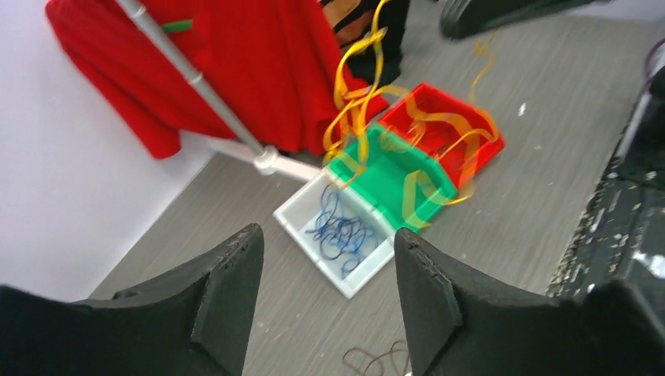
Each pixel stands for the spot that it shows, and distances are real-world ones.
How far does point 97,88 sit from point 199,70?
20.3 centimetres

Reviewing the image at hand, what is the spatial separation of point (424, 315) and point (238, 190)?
26.14 inches

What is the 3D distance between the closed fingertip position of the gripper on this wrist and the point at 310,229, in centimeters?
47.0

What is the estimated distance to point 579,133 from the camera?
56.4 cm

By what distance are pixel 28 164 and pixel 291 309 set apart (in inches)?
19.42

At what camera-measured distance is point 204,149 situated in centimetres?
78.9

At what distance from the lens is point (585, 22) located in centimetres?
68.2

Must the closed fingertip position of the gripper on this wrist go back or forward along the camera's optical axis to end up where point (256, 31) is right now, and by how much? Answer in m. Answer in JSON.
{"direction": "forward", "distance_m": 0.280}

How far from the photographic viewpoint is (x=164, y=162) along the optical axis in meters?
0.727

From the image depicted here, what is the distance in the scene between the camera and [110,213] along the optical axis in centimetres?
67.9

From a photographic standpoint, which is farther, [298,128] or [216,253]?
[298,128]

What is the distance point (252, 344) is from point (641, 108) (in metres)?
0.740

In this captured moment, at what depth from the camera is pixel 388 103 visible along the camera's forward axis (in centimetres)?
71.5

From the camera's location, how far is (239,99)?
56.1 centimetres

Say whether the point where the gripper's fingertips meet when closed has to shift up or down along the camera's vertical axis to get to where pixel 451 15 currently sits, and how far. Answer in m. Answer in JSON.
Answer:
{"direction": "up", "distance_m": 0.101}

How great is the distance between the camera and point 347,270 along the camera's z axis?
0.556m

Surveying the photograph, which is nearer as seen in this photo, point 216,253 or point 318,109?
point 216,253

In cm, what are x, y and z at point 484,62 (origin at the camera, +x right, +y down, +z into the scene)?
(31.9, -26.8, 70.7)

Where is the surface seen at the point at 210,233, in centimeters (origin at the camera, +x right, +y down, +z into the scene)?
(-24.6, 8.9, 68.4)

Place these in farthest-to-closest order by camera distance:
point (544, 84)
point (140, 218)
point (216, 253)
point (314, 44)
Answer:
1. point (140, 218)
2. point (544, 84)
3. point (314, 44)
4. point (216, 253)

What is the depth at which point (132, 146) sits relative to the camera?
2.175 feet

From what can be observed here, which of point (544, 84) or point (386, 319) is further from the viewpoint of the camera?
point (544, 84)

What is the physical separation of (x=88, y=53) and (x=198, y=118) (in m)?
0.193

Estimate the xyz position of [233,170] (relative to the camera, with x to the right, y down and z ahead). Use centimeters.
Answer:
(-22.1, -4.4, 75.7)

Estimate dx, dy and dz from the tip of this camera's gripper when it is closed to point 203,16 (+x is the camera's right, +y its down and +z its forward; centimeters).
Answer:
(-16.1, -23.8, 27.6)

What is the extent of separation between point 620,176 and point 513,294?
589 millimetres

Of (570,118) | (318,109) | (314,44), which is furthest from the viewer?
(570,118)
